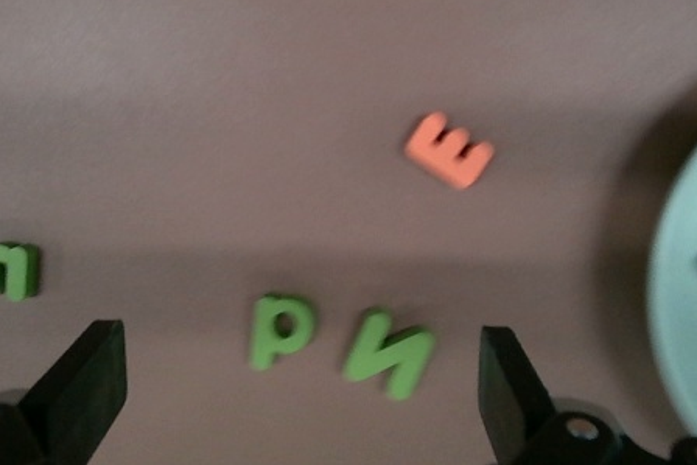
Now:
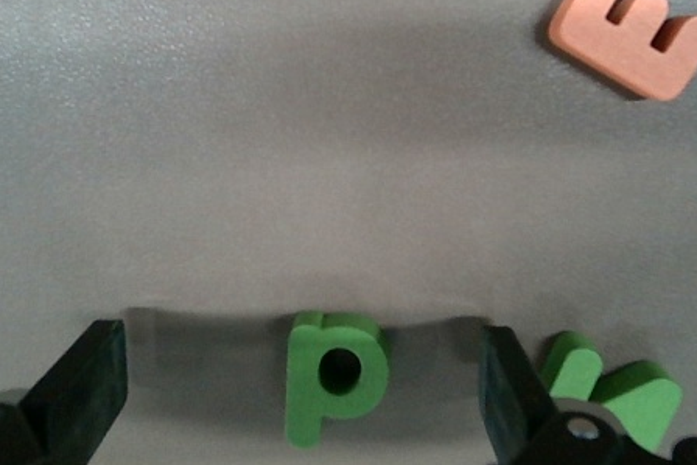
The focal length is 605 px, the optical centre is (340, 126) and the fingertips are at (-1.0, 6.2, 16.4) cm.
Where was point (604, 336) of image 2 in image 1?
[400, 308]
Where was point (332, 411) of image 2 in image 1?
[278, 348]
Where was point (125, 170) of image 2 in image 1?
[169, 196]
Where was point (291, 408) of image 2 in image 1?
[256, 346]
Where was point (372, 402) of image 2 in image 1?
[300, 343]
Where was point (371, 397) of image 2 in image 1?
[300, 340]
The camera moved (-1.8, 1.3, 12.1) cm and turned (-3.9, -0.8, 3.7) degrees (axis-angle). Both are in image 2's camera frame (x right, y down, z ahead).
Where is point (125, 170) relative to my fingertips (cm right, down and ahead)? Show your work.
In image 1: (169, 196)
Lens distortion: small
Without the rotation = (169, 196) rotated by (3.9, 0.8, -3.7) degrees = (183, 165)
Parallax in x = 183 - 125 = 58 px
Pixels from centre = 183 - 340 = -157 px
Depth = (focal length · move right - pixels from centre · move ahead) / parallax = (605 · (-1.8) - (-157) · 12.1) / 58 = (-1089 - (-1899.7)) / 58 = 810.7 / 58 = 14.0 cm
Right of the camera = (x - centre x) · depth / focal length = (125 - 340) · 14.0 / 605 = -5.0 cm
Down from the camera = (y - centre y) · depth / focal length = (170 - 126) · 14.0 / 605 = 1.0 cm
From the fingertips = (right, down, depth) - fingertips = (-5.0, 1.0, 14.0) - (-1.0, 6.2, 16.4) = (-4.0, -5.2, -2.4) cm
Would the fingertips close on that exact spot? no
